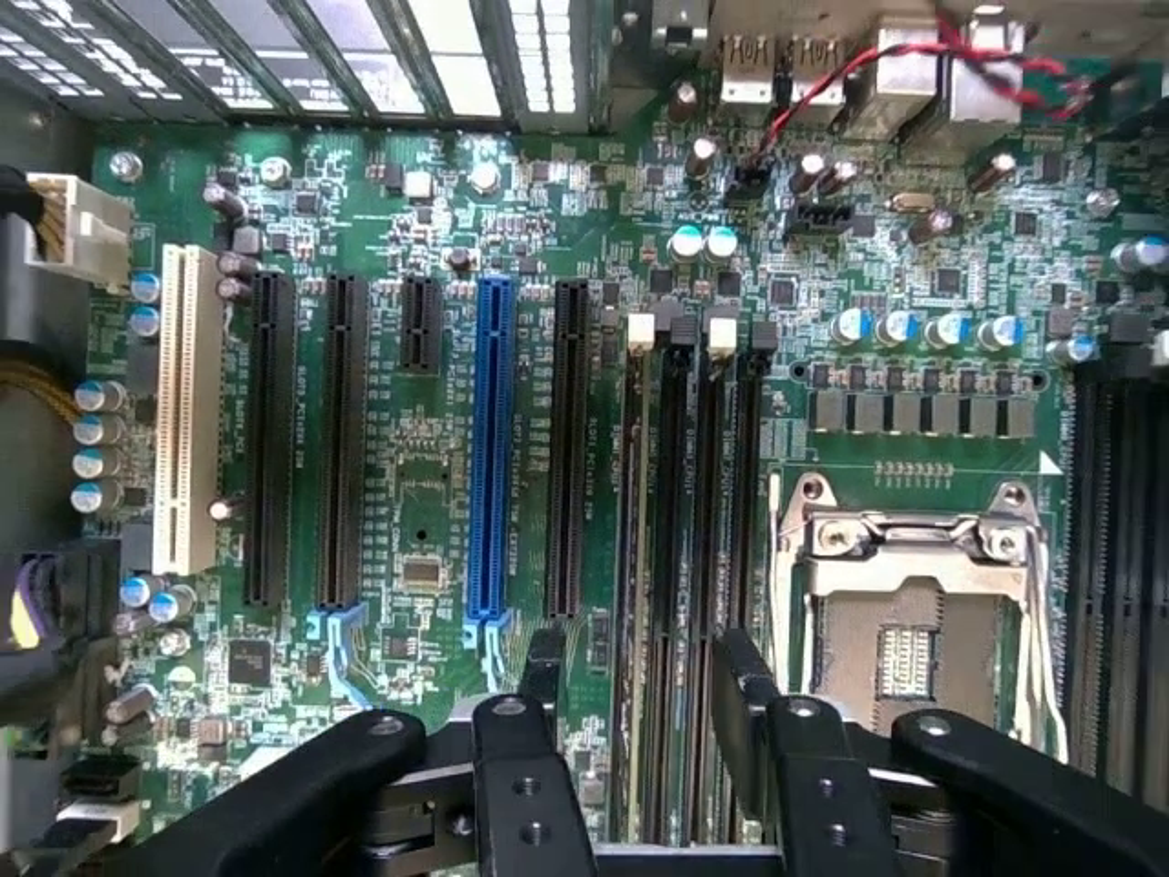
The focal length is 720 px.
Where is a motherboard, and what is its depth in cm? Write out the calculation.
Position in the image: (627, 401)
Edge pixels: (86, 459), (1068, 480)
Span in pixels = sqrt((1068 - 86)**2 + (480 - 459)**2) = 982 px
Real span ~ 26.7 cm
Distance from the camera = focal length * real span / span in pixels = 720 * 26.7 / 982 = 19.6 cm
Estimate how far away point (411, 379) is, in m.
0.199
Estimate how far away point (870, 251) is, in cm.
19.7
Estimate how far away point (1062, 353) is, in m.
0.193
